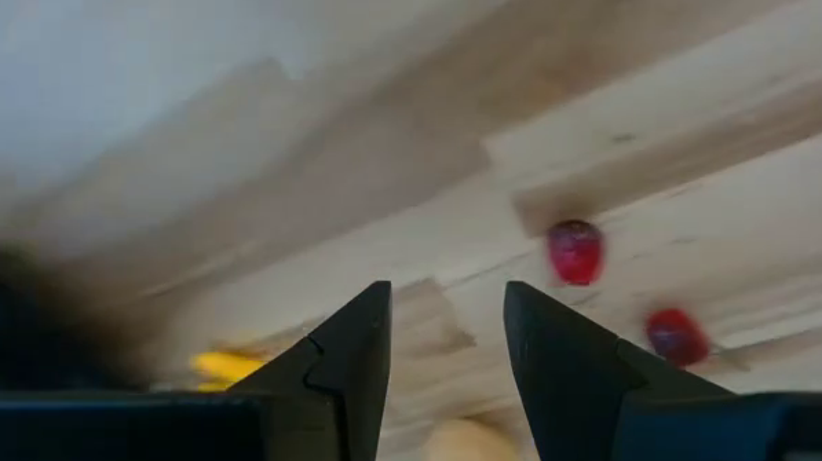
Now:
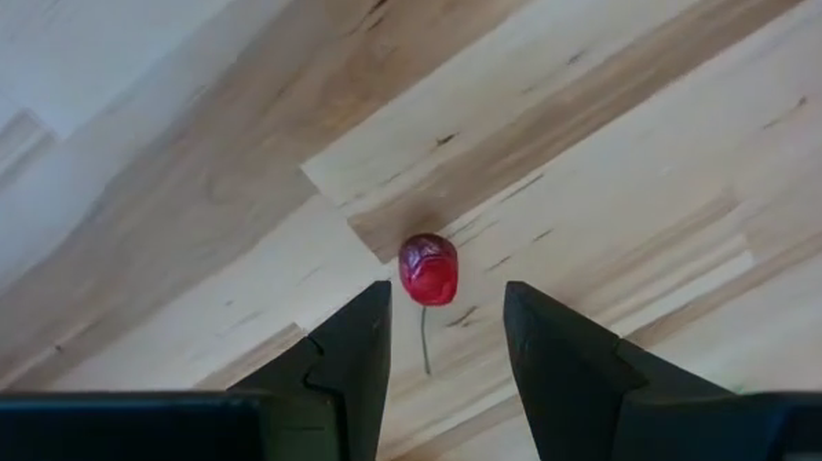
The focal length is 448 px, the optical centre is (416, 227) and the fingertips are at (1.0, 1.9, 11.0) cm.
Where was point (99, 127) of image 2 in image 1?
[323, 76]
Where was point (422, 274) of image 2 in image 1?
[574, 256]
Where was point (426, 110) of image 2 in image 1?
[613, 109]
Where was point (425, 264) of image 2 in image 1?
[579, 247]
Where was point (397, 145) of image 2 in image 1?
[577, 136]
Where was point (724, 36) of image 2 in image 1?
out of view
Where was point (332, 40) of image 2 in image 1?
[550, 32]
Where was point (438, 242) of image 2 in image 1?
[589, 229]
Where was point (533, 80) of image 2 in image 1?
[731, 94]
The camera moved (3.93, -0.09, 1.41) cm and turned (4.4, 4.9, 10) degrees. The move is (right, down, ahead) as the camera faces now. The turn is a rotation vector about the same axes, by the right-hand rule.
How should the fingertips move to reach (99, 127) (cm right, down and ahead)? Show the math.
Match in image 1: (323, 76)
Lens distortion: small
Corrected for the turn = (323, 76) rotated by (-4.4, -4.9, -10) degrees = (263, 132)
Disparity in x = 263 - 99 = 164 px
Pixels from centre = 263 - 416 = -153 px
Depth = (focal length × move right - pixels from centre × move ahead) / disparity = (448 × 3.93 - (-153) × 1.41) / 164 = (1760.64 - (-215.73)) / 164 = 1976.37 / 164 = 12.1 cm
Right of the camera = (x - centre x) × depth / focal length = (99 - 416) × 12.1 / 448 = -8.6 cm
Down from the camera = (y - centre y) × depth / focal length = (127 - 227) × 12.1 / 448 = -2.7 cm
From the fingertips = (right, down, depth) - fingertips = (-8.6, -2.7, 12.1) - (1.0, 1.9, 11.0) = (-9.6, -4.6, 1.1) cm
Between the fingers? no
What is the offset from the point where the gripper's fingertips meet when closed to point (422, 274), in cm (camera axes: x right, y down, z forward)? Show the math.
Match in image 1: (574, 256)
Lens distortion: small
Corrected for the turn = (574, 256) rotated by (-4.4, -4.9, -10) degrees = (538, 265)
Disparity in x = 538 - 422 = 116 px
Pixels from centre = 538 - 416 = 122 px
Depth = (focal length × move right - pixels from centre × move ahead) / disparity = (448 × 3.93 - 122 × 1.41) / 116 = (1760.64 - 172.02) / 116 = 1588.62 / 116 = 13.7 cm
Right of the camera = (x - centre x) × depth / focal length = (422 - 416) × 13.7 / 448 = 0.2 cm
Down from the camera = (y - centre y) × depth / focal length = (274 - 227) × 13.7 / 448 = 1.4 cm
From the fingertips = (right, down, depth) - fingertips = (0.2, 1.4, 13.7) - (1.0, 1.9, 11.0) = (-0.8, -0.5, 2.7) cm
Between the fingers? no
